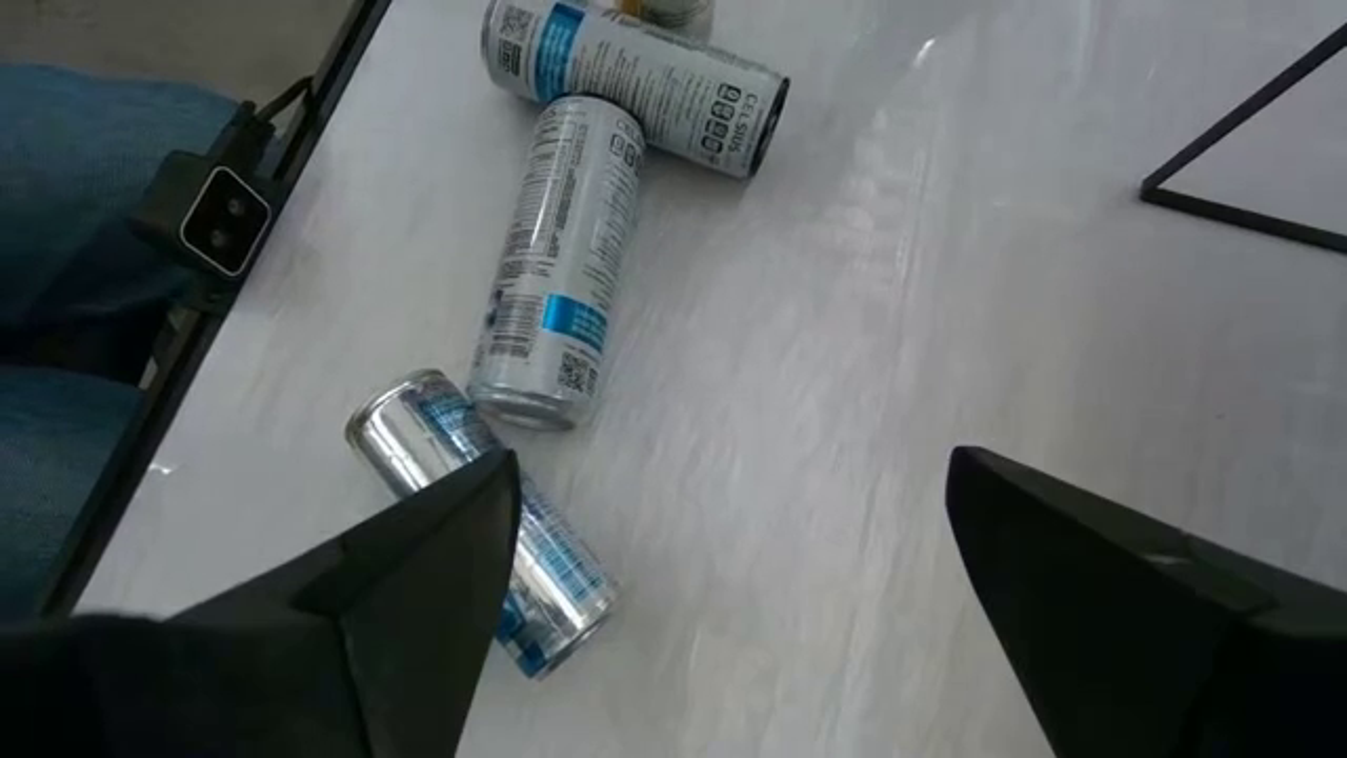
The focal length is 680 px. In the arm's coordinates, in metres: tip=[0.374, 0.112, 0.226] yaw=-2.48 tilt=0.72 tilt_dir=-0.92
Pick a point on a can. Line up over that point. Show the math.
Can: pixel (417, 434)
Spot straight below the gripper: (682, 586)
Gap right in the picture ~ -0.117 m
Gap up in the picture ~ 0.060 m
Picture right, in the arm's axes = (cos(yaw), sin(yaw)) = (cos(-2.48), sin(-2.48)) = (-0.789, -0.614)
Picture up, in the arm's axes = (-sin(yaw), cos(yaw)) = (0.614, -0.789)
Move = gap right * picture right + gap up * picture up = -0.117 * (-0.789, -0.614) + 0.060 * (0.614, -0.789) = (0.129, 0.024) m
Target = tip + move = (0.374, 0.112) + (0.129, 0.024) = (0.503, 0.136) m
Length of the move = sqrt(0.129**2 + 0.024**2) = 0.131 m
Lined up to begin with (within 0.02 m)? 0.131 >= 0.02, so no
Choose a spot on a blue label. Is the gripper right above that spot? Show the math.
Blue label: pixel (573, 318)
Spot straight below the gripper: (682, 586)
Gap right in the picture ~ -0.049 m
Gap up in the picture ~ 0.109 m
Picture right, in the arm's axes = (cos(yaw), sin(yaw)) = (cos(-2.48), sin(-2.48)) = (-0.789, -0.614)
Picture up, in the arm's axes = (-sin(yaw), cos(yaw)) = (0.614, -0.789)
Move = gap right * picture right + gap up * picture up = -0.049 * (-0.789, -0.614) + 0.109 * (0.614, -0.789) = (0.106, -0.056) m
Target = tip + move = (0.374, 0.112) + (0.106, -0.056) = (0.480, 0.056) m
Length of the move = sqrt(0.106**2 + (-0.056)**2) = 0.120 m
Lined up (within 0.02 m)? 0.120 >= 0.02, so no
